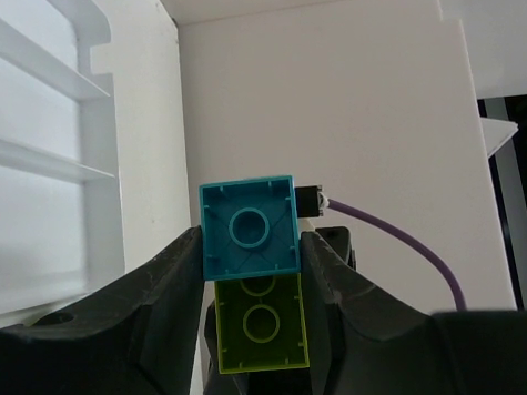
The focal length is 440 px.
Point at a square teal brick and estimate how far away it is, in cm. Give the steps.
Position in the image: (247, 215)
Opposite edges: (203, 232), (297, 224)
Apparent size = sqrt((297 - 203)^2 + (232 - 224)^2) = 94 px
Actual size ≈ 3.1 cm
Distance from the camera = focal length * actual size / apparent size = 440 * 3.1 / 94 = 14.5 cm
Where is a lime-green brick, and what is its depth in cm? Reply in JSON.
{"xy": [260, 310], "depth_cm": 14.8}
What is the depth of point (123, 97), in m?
0.533
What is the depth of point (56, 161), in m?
0.330
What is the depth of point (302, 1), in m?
0.831
